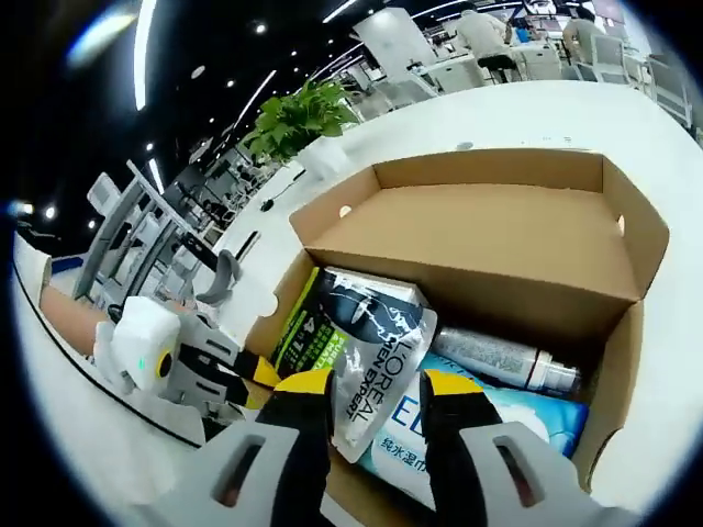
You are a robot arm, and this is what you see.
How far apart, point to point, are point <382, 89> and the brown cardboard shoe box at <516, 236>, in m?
2.878 metres

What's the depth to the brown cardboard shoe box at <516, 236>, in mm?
135 millimetres

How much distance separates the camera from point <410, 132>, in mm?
595 millimetres

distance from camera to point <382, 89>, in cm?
212.2 centimetres

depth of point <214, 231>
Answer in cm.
361.5 centimetres

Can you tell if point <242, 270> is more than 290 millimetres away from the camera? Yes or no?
yes

